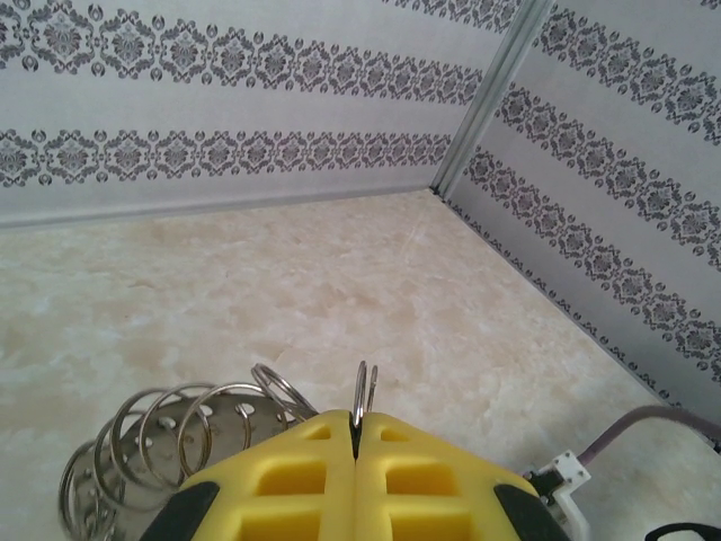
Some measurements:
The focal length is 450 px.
Would you say the point at 516,205 or the point at 233,200 is farther from the camera?
the point at 516,205
distance camera the point at 603,187
(Unit: mm)
738 millimetres
What's farther from the viewpoint: the point at 205,488 or the point at 272,104?
the point at 272,104
distance from camera to the point at 167,378? (Unit: mm)
427 millimetres
distance from camera to the point at 232,330? (Unit: mm)
494 millimetres
Q: distance between the point at 272,104 and the point at 167,378? (Unit: mm)
394 millimetres
